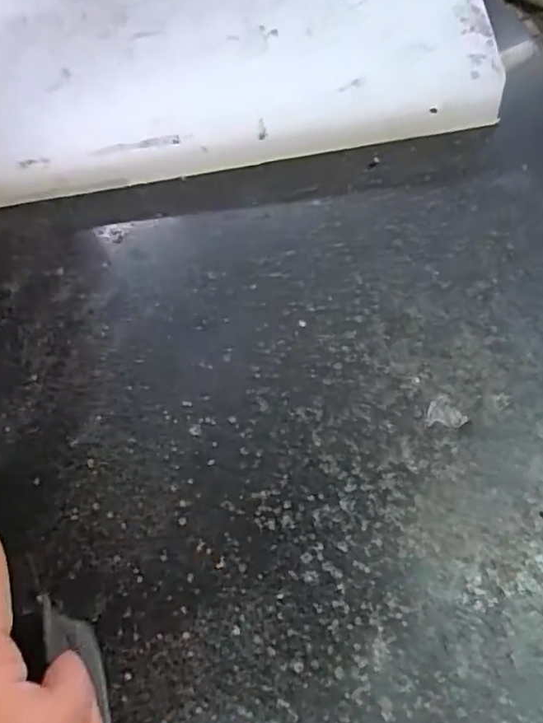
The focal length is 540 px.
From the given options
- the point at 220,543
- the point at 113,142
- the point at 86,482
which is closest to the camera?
the point at 220,543

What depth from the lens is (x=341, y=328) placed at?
0.215m

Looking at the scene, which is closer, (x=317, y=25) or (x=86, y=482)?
(x=86, y=482)

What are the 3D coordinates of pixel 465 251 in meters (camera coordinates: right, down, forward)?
(0.081, -0.046, 0.213)

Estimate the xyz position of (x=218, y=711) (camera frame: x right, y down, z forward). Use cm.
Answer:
(-1.6, 11.4, 17.9)

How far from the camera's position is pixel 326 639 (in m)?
0.179

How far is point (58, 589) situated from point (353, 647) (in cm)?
10.8

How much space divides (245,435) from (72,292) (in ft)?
0.343

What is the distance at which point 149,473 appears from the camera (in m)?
0.212

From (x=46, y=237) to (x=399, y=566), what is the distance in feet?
0.701

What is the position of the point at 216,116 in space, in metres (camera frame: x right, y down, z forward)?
(-0.022, -0.106, 0.235)

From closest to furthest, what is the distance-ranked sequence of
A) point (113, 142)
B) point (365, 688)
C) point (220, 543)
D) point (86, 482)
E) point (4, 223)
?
1. point (365, 688)
2. point (220, 543)
3. point (86, 482)
4. point (113, 142)
5. point (4, 223)

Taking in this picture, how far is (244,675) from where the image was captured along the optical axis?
7.12 inches

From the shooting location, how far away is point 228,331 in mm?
225

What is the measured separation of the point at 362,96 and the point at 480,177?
6.2 centimetres

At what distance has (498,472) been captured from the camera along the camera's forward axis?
0.602 ft

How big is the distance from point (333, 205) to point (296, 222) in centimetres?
1.9

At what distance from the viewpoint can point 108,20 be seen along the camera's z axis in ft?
0.869

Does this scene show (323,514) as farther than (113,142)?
No

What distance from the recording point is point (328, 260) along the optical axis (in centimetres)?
22.3

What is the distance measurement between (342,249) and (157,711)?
0.181 metres

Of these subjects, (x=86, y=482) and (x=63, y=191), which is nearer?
(x=86, y=482)

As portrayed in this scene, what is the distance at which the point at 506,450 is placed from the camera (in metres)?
0.185
